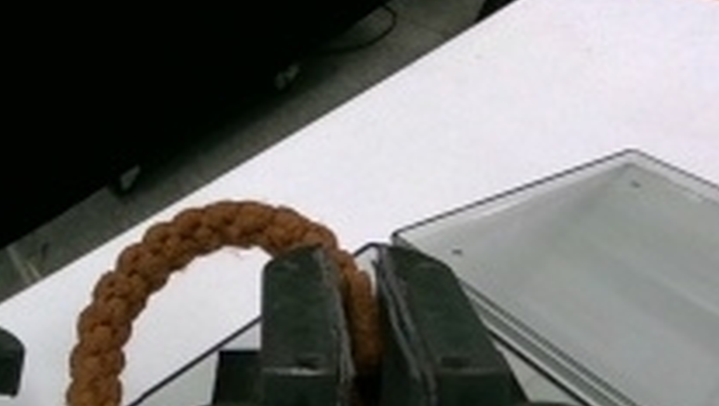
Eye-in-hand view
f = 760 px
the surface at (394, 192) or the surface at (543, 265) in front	surface at (543, 265)
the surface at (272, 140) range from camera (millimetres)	1420
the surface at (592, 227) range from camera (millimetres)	282
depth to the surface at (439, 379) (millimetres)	73
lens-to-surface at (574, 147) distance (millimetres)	325
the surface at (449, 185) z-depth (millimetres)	323
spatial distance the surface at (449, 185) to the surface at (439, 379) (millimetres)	253
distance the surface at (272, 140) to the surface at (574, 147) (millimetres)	1127
